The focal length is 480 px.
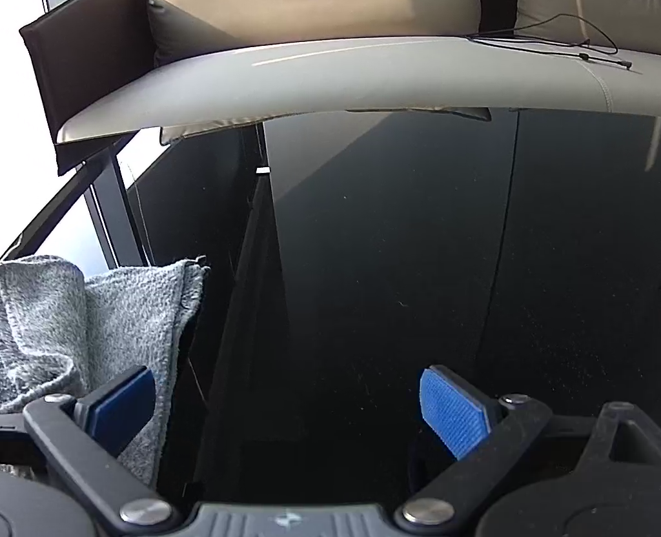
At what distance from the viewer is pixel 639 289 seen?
240mm

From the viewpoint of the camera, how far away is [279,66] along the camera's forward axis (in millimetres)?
844

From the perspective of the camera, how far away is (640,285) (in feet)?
0.796

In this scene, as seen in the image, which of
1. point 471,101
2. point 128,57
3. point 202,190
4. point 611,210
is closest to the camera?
point 611,210

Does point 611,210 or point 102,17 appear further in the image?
point 102,17

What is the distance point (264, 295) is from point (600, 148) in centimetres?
34.8

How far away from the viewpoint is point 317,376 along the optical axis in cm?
20.6

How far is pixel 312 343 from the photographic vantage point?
22.3cm

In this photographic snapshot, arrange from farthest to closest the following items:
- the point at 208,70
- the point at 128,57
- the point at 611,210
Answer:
the point at 128,57
the point at 208,70
the point at 611,210

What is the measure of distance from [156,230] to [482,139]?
29.1 centimetres

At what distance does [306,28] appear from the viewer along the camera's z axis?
1.134 m

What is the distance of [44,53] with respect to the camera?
69.5cm

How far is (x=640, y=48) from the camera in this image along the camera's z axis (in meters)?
1.157

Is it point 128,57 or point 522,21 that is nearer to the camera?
point 128,57

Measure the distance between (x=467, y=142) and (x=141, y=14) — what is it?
3.780 ft

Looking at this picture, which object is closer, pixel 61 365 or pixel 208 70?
pixel 61 365

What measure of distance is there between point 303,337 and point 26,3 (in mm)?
2257

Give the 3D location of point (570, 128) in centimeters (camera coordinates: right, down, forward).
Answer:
(24.9, -14.2, 43.7)

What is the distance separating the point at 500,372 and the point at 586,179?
0.224 meters

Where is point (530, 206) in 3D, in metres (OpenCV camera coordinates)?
(0.140, -0.043, 0.314)

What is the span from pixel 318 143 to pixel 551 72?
64.6cm

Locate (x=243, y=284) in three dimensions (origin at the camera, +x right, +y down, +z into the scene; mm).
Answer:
(-48, 9, 263)

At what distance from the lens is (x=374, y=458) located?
17.2 cm
